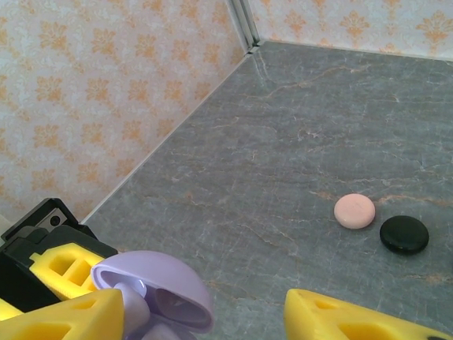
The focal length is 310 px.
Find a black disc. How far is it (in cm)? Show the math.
Location: (404, 234)
Edge pixels: (404, 215), (404, 254)
Span in pixels = 254 - 215 = 39 px
True span ≈ 4.7 cm
Distance from the camera = focal length * true span / span in pixels = 310 * 4.7 / 39 = 37.4 cm
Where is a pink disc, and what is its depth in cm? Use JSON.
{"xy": [355, 211], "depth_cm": 40.1}
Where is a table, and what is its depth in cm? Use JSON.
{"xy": [303, 119], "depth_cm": 55.9}
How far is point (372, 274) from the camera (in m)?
0.367
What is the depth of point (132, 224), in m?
0.596
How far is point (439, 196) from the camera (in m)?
0.384
